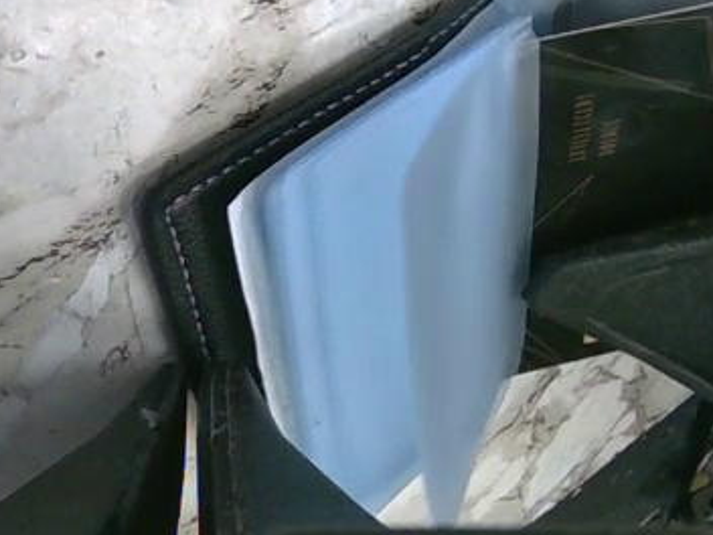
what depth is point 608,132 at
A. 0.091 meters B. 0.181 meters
B
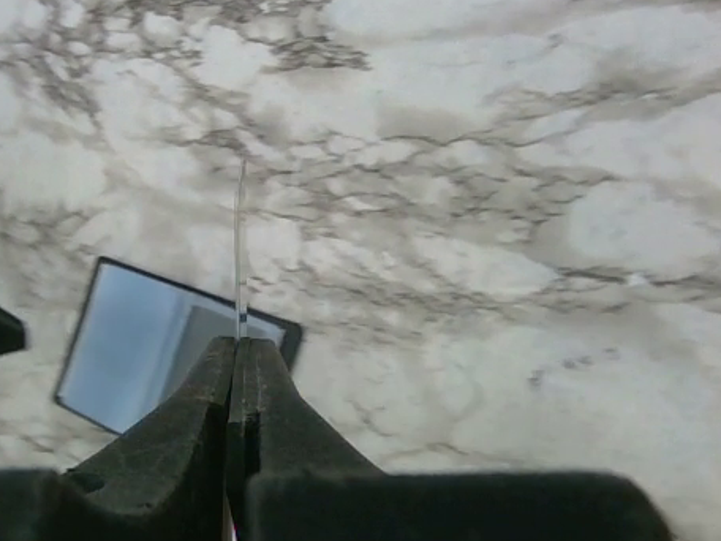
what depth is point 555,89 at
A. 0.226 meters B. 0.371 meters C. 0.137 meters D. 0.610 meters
B
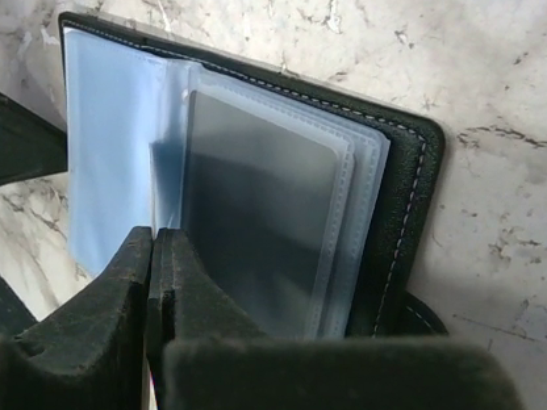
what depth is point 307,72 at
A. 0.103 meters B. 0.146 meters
B
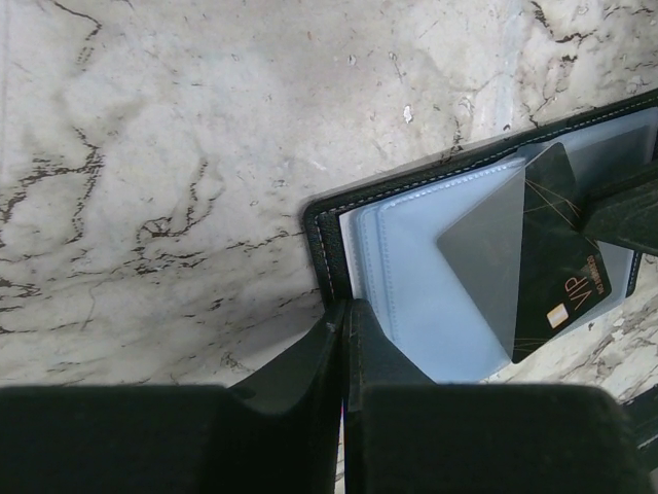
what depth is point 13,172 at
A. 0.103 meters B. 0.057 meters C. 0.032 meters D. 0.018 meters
A
